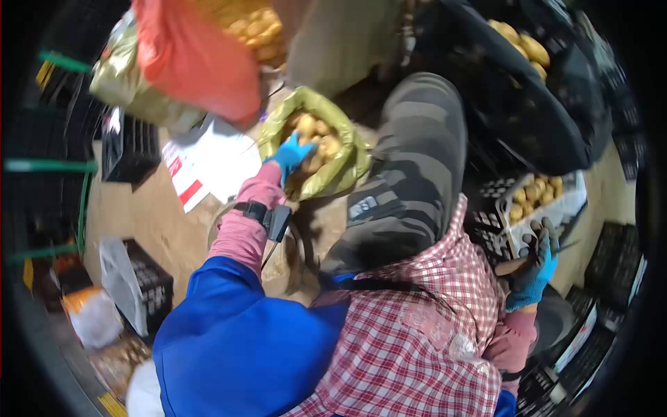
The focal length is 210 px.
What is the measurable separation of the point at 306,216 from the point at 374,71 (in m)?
0.56

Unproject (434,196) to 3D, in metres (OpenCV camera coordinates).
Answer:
(0.157, -0.012, 0.287)

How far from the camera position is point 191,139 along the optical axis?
0.82m

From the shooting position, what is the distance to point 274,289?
0.76 metres

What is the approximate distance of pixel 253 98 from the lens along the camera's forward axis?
0.73 meters

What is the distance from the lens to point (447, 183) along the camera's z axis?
0.28 m

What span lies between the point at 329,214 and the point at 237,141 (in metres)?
0.48

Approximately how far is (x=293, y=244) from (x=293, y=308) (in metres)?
0.58

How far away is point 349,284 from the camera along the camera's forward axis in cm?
39.9

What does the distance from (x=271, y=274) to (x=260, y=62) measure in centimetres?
81.9

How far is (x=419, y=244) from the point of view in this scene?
0.32 meters

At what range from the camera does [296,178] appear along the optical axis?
60.9 centimetres

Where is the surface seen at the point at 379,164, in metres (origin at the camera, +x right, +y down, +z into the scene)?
(0.078, -0.060, 0.307)

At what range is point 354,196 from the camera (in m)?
0.36

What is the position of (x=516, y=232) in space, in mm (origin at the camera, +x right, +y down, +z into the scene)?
(625, 89, 491)

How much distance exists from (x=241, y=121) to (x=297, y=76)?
327 millimetres

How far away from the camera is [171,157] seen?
2.798 ft
